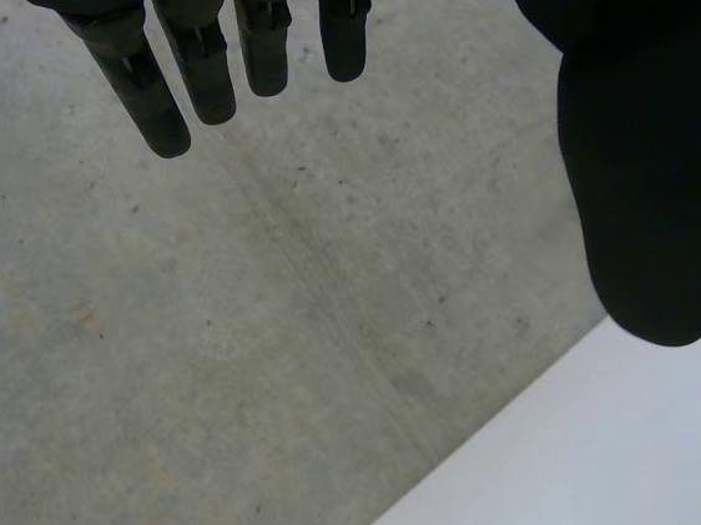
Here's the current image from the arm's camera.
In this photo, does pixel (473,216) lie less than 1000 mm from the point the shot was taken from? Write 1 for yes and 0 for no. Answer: 1
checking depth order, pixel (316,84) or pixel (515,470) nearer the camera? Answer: Pixel (515,470).
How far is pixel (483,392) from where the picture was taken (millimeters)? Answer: About 660 mm.
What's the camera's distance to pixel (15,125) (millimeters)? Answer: About 612 mm.
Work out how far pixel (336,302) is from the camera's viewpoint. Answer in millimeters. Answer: About 646 mm.
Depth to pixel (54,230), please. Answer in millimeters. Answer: About 596 mm.
